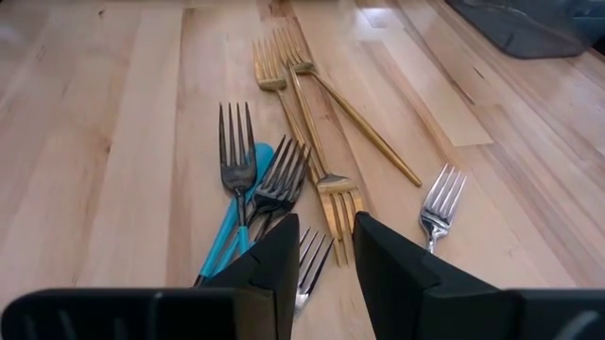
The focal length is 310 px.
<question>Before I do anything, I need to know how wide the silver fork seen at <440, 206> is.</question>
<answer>2.2 centimeters wide.</answer>
